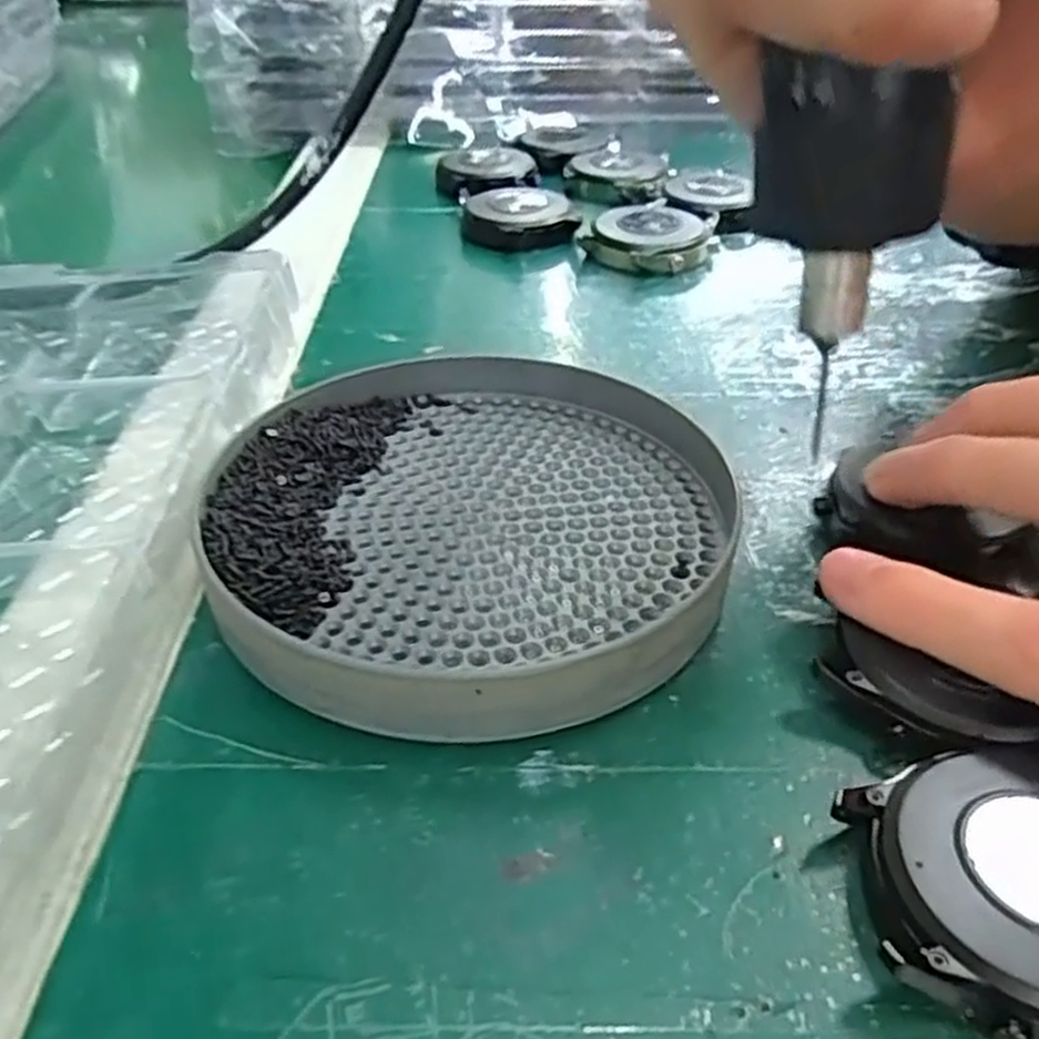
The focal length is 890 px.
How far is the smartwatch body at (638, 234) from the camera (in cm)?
33.7
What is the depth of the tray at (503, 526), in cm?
19.6
